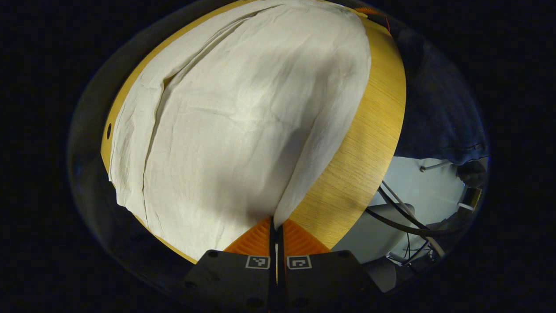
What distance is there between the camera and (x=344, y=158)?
0.115 meters

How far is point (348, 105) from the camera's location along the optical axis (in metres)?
0.110

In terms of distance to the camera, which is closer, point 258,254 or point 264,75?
point 258,254

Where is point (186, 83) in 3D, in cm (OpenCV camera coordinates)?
(-11.4, -10.5, 12.7)

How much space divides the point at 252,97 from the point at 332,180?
0.368 ft

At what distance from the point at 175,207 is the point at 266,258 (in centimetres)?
14.9

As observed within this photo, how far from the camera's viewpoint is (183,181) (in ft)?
0.438

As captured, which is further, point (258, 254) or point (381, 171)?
point (381, 171)

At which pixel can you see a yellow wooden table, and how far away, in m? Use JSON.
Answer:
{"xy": [370, 131], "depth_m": 0.110}

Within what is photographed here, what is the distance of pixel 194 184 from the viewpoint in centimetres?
13.2

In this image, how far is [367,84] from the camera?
106mm

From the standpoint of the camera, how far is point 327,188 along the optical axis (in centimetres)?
11.8

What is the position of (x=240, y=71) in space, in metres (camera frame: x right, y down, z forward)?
(-0.039, -0.102, 0.120)

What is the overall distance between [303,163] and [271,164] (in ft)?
0.093

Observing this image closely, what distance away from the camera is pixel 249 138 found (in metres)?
0.123

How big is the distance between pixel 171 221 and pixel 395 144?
304 mm

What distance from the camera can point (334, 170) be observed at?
0.116 meters
